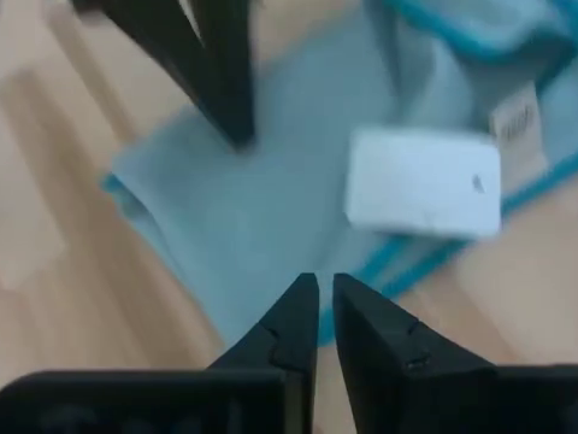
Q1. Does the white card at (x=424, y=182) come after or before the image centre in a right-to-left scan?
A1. before

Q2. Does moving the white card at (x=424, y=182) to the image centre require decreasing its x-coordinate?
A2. yes

